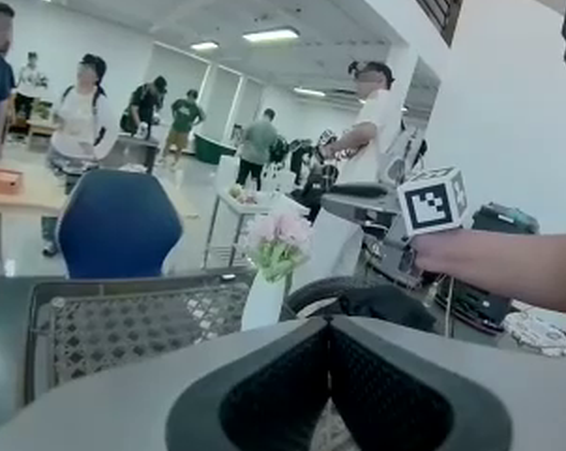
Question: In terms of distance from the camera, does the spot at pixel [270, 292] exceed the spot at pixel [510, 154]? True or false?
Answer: false

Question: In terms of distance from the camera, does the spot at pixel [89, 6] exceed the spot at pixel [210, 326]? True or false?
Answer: true

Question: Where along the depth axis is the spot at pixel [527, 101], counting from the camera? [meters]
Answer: ~2.23 metres

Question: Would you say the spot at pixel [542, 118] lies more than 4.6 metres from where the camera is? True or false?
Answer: false

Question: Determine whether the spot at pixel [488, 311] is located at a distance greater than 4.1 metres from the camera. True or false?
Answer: false

